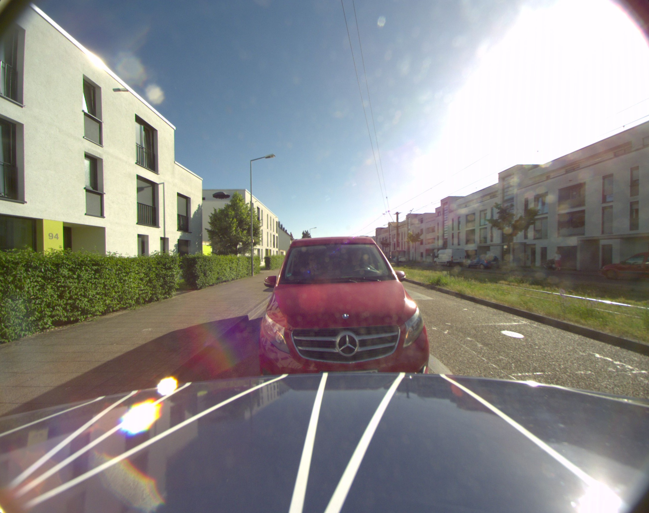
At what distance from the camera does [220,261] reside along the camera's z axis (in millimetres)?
11490

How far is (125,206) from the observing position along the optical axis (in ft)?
33.4

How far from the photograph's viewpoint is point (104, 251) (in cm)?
920

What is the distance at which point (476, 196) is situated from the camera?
39.4m

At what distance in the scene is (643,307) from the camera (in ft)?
22.3

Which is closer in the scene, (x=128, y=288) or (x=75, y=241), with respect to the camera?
(x=128, y=288)

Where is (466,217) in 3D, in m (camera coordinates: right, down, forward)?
(24.76, -7.35, 39.97)

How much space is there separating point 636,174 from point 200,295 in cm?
3274

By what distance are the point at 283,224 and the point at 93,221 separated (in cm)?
6327

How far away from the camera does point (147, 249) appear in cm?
1152

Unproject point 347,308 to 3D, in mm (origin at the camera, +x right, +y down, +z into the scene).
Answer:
(239, 532, 2467)

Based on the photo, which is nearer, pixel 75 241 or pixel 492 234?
pixel 75 241

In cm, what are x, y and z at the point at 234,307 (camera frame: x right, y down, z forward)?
(-285, 153, 716)

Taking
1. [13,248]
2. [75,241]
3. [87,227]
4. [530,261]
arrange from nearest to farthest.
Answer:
[13,248] → [87,227] → [75,241] → [530,261]

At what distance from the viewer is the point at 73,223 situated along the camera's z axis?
8.06 metres

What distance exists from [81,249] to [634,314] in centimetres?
1841

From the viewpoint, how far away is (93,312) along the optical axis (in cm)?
516

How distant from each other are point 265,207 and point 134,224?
2502cm

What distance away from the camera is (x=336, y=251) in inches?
145

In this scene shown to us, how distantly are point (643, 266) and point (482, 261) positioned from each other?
12627 millimetres

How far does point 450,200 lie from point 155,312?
5019cm

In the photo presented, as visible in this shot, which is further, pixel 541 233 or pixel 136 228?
pixel 541 233

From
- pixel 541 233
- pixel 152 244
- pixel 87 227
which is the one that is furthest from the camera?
pixel 541 233
